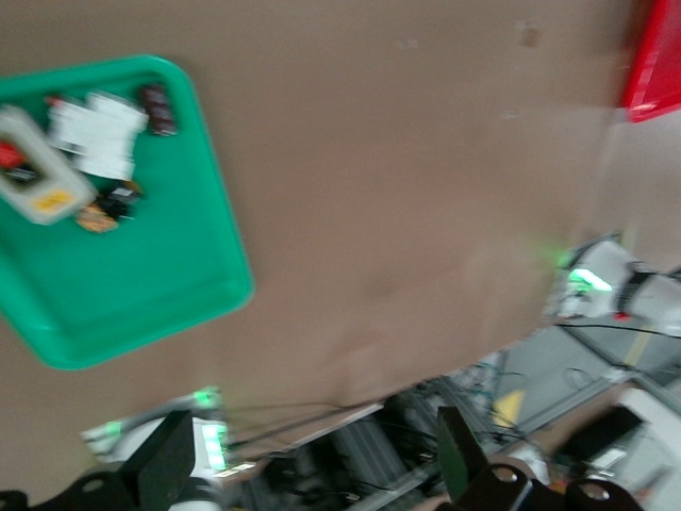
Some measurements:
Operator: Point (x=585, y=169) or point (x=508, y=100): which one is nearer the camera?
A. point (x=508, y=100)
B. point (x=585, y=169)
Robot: A
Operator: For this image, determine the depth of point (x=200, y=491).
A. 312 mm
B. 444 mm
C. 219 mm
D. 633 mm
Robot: D
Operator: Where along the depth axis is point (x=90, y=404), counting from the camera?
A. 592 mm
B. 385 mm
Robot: A
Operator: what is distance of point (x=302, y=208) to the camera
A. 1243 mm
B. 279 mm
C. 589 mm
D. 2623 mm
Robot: C
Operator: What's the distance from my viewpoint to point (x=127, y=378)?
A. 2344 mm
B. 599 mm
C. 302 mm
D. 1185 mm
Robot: B
